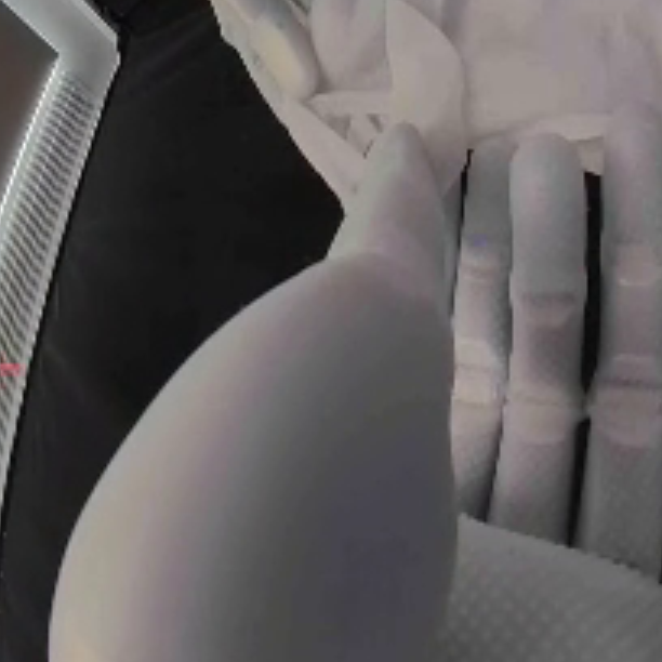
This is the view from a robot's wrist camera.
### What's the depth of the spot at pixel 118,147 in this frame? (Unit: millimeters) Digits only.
1191

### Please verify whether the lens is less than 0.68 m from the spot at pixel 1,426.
no

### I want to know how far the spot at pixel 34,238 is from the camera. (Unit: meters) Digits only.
1.153

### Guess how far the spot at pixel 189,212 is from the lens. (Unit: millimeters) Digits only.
941

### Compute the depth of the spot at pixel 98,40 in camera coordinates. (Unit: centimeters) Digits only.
130.1

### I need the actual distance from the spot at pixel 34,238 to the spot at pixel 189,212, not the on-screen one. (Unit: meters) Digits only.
0.631

